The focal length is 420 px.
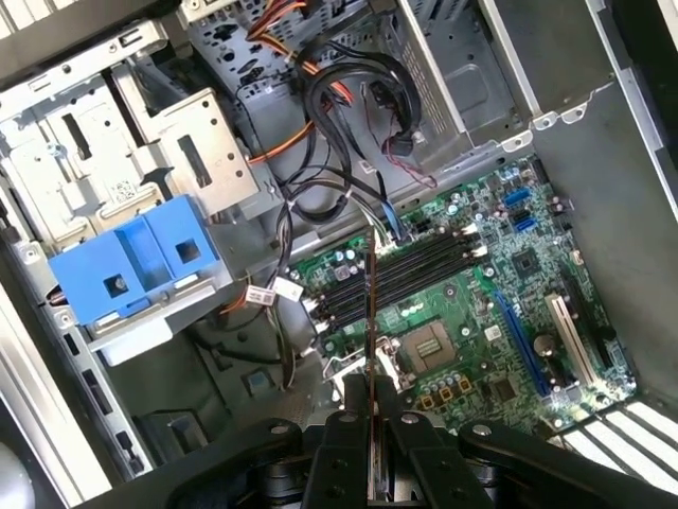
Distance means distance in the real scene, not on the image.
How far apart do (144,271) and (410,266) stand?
21.8cm

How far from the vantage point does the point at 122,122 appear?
22.0cm

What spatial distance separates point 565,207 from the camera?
36.0cm

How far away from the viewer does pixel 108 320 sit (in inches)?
9.01

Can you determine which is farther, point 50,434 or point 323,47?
point 50,434

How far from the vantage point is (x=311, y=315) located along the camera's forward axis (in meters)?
0.359

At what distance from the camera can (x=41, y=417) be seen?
40.4cm

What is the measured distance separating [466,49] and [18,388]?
52.7 cm

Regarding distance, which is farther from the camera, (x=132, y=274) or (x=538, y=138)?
(x=538, y=138)

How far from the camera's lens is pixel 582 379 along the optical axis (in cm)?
37.3

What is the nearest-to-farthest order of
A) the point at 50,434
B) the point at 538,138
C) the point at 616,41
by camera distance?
the point at 616,41
the point at 538,138
the point at 50,434

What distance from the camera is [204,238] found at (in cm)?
21.6

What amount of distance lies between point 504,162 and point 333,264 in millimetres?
177

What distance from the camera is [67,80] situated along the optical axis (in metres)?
0.213

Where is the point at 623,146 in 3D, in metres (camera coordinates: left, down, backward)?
(-0.183, -0.072, -0.267)

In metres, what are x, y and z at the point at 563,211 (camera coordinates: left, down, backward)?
(-0.192, -0.041, -0.357)

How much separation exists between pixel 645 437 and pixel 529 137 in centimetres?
28.4
